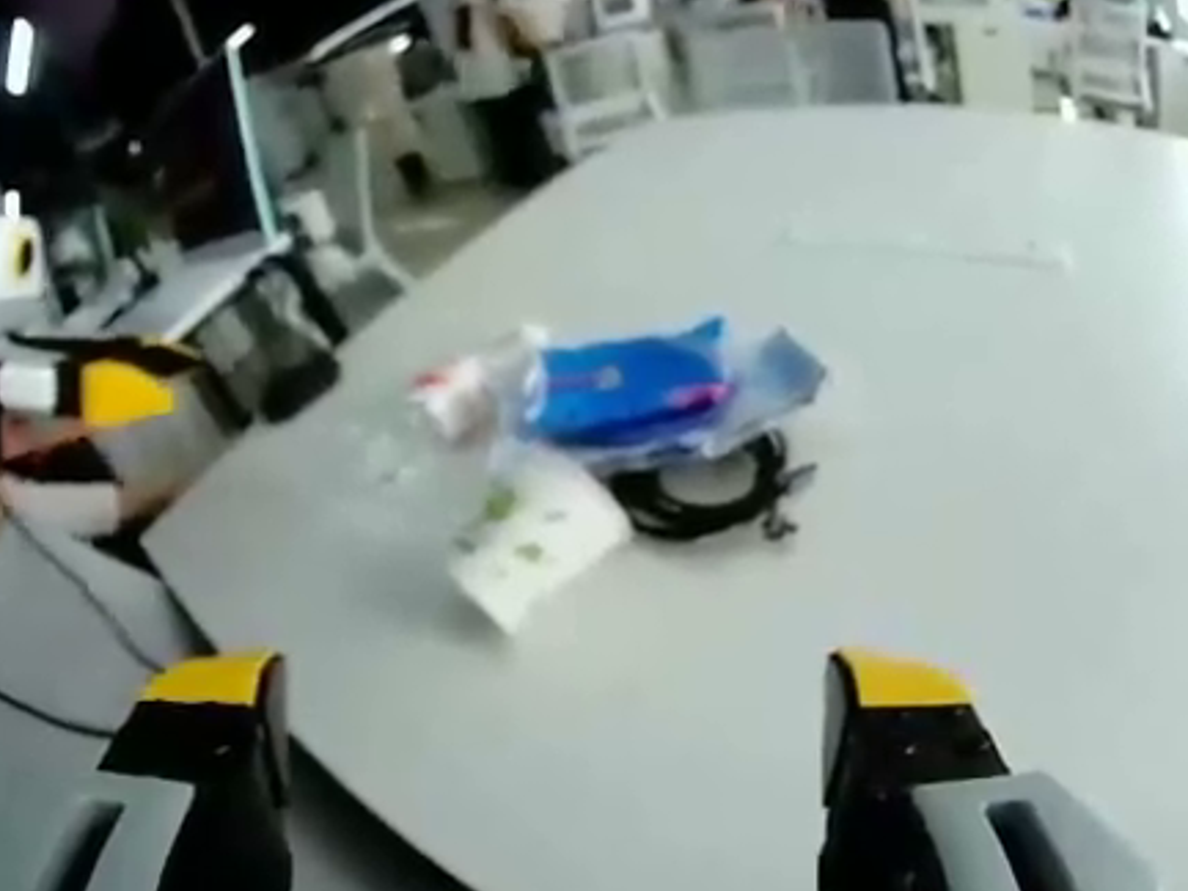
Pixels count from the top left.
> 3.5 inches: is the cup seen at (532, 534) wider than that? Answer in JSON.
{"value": false}
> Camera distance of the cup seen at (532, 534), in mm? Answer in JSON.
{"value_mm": 273}
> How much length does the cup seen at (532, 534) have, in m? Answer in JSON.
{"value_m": 0.085}
